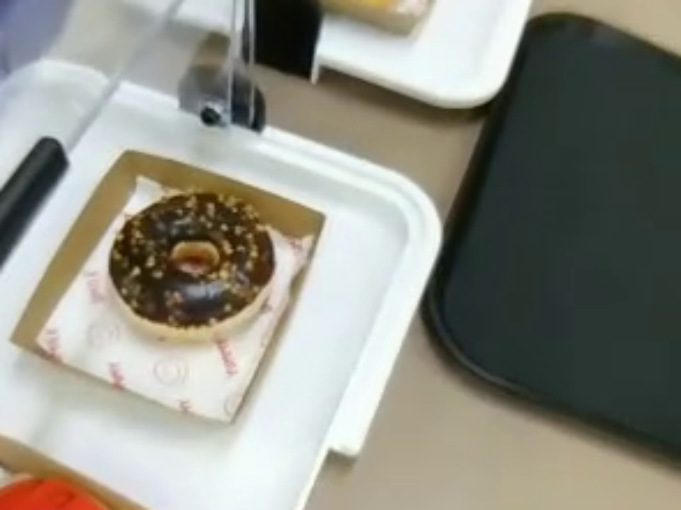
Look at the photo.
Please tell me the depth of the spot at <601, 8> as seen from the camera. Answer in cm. 68.1 cm.
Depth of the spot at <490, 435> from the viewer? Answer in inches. 18.1 in.
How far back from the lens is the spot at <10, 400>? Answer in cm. 42.7 cm.
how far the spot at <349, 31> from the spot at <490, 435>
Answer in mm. 309 mm.
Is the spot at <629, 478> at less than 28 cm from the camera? No.
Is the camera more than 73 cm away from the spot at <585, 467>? No.
